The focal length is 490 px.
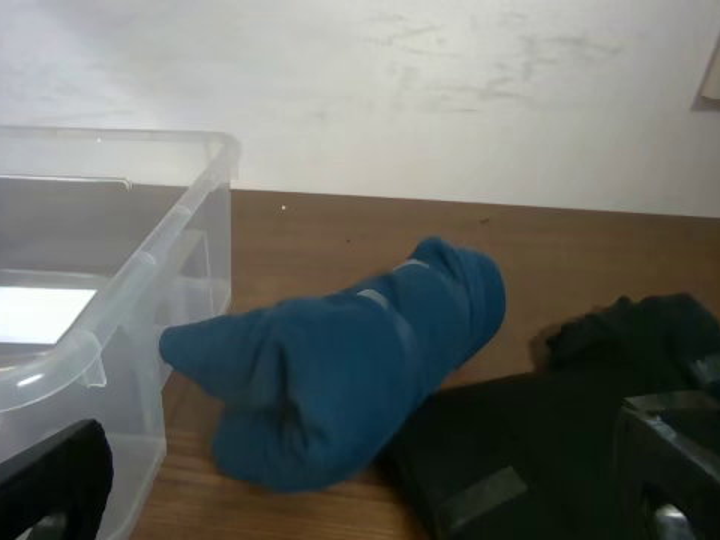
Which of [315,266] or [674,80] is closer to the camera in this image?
[315,266]

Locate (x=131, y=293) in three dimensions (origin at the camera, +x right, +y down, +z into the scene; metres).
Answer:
(-0.091, 0.009, 0.190)

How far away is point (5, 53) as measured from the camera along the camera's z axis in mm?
561

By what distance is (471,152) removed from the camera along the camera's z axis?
596mm

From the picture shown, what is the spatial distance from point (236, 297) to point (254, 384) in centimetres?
21.5

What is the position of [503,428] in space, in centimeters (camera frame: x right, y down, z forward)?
(7.4, 8.2, 25.4)

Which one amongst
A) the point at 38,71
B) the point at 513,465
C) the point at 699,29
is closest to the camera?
the point at 513,465

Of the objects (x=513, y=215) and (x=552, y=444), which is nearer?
(x=552, y=444)

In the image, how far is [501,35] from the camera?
1.734 feet

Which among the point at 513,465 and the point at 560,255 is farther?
the point at 560,255

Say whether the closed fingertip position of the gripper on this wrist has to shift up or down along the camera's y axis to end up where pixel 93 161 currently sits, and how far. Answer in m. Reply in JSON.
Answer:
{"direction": "up", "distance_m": 0.122}

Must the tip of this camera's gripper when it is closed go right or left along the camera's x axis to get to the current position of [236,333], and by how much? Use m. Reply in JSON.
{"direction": "left", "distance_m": 0.055}

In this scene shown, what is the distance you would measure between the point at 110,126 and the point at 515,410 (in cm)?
58.2

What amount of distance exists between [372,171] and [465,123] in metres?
0.125

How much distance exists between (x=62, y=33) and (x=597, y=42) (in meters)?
0.603

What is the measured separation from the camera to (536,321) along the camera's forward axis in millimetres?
418

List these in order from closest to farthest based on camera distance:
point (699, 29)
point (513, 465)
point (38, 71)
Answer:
point (513, 465)
point (699, 29)
point (38, 71)

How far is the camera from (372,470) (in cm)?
28.4

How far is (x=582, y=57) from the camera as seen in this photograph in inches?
21.15

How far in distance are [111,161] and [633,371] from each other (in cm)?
40.0

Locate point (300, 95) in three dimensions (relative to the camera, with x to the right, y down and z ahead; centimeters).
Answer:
(-7.0, -20.6, 57.0)

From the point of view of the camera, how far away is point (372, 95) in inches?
22.31

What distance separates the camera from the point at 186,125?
23.45 inches

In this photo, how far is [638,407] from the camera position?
265 millimetres

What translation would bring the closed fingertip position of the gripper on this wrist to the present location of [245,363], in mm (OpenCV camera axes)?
(-49, 9, 128)

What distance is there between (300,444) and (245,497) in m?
0.085

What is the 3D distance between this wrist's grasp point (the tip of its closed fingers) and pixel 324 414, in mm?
109
